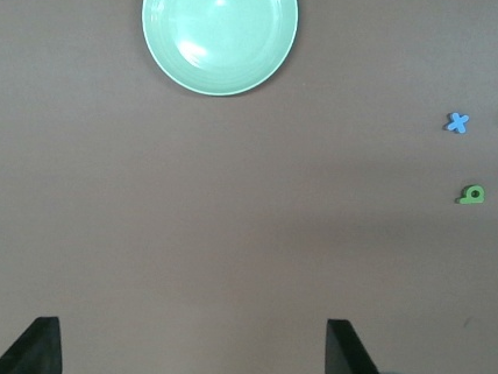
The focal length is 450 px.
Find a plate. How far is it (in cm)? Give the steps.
Location: (221, 0)
Edges: (142, 15), (297, 15)
Apparent size = 297 − 142 = 155 px
Physical size ≈ 19.9 cm
Distance from the camera = focal length × physical size ÷ apparent size = 450 × 19.9 ÷ 155 = 57.8 cm
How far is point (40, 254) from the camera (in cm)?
65.6
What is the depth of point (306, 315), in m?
0.65
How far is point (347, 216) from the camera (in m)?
0.63
